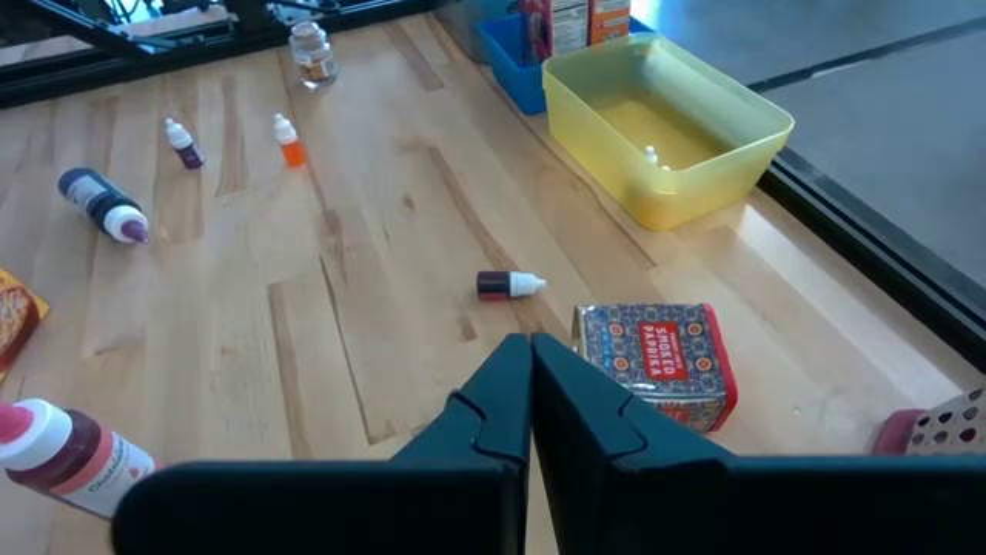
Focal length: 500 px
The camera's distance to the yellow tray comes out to 50.5 cm.
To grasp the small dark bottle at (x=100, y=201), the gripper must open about 3.3 cm.
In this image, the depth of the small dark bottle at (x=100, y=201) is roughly 40.9 cm.
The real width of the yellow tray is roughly 20.7 cm.
